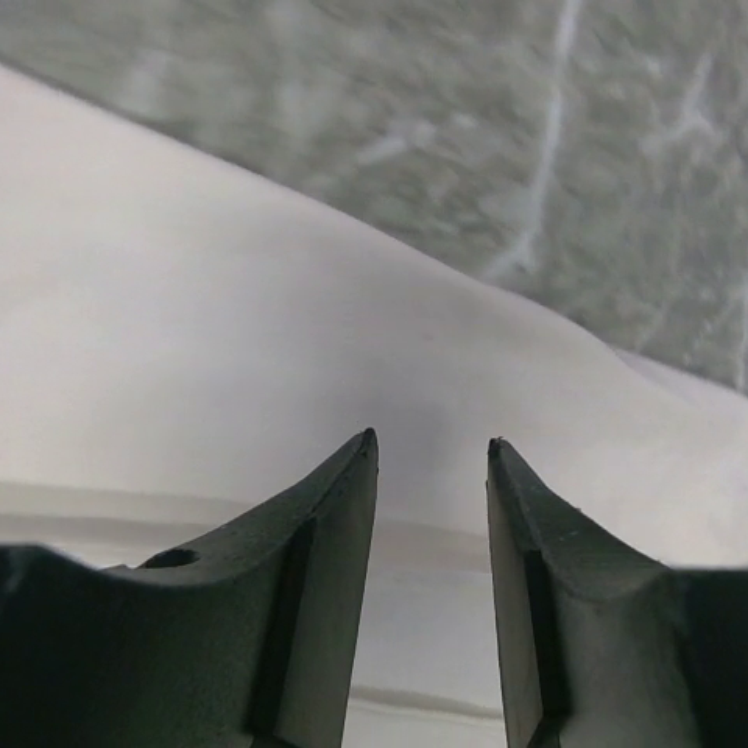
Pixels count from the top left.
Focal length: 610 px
How far is the white cloth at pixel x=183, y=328 laterally from where the fingertips are?
(1) 72 millimeters right (2) 72 millimeters left
=> (2)
Would a 70 millimeters advance of the TCP along its approach vector fall short of the white cloth?
(1) Yes (2) No
=> (2)
